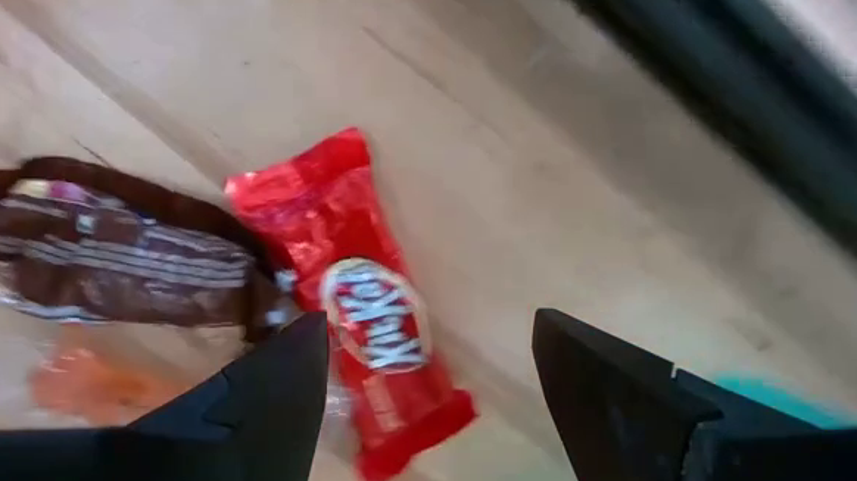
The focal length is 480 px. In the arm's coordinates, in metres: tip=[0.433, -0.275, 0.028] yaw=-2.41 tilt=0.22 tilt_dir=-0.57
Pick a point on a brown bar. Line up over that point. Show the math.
Brown bar: at (114, 258)
Going straight down, the gripper lands at: (437, 297)
Offset right in the image ≈ -0.077 m
Offset up in the image ≈ 0.016 m
Image right, in the arm's axes = (cos(yaw), sin(yaw)) = (cos(-2.41), sin(-2.41)) = (-0.744, -0.668)
Image up, in the arm's axes = (-sin(yaw), cos(yaw)) = (0.668, -0.744)
Move = offset right × image right + offset up × image up = -0.077 × (-0.744, -0.668) + 0.016 × (0.668, -0.744) = (0.068, 0.040) m
Target = tip + move = (0.433, -0.275) + (0.068, 0.040) = (0.501, -0.235) m
Distance to move = √(0.068² + 0.040²) = 0.079 m
Lined up already (within 0.02 m)? 0.079 ≥ 0.02, so no
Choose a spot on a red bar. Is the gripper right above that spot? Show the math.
Red bar: at (367, 314)
Going straight down, the gripper lands at: (437, 297)
Offset right in the image ≈ -0.019 m
Offset up in the image ≈ 0.000 m
Image right, in the arm's axes = (cos(yaw), sin(yaw)) = (cos(-2.41), sin(-2.41)) = (-0.744, -0.668)
Image up, in the arm's axes = (-sin(yaw), cos(yaw)) = (0.668, -0.744)
Move = offset right × image right + offset up × image up = -0.019 × (-0.744, -0.668) + 0.000 × (0.668, -0.744) = (0.014, 0.013) m
Target = tip + move = (0.433, -0.275) + (0.014, 0.013) = (0.447, -0.262) m
Distance to move = √(0.014² + 0.013²) = 0.019 m
Lined up (within 0.02 m)? 0.019 < 0.02, so yes
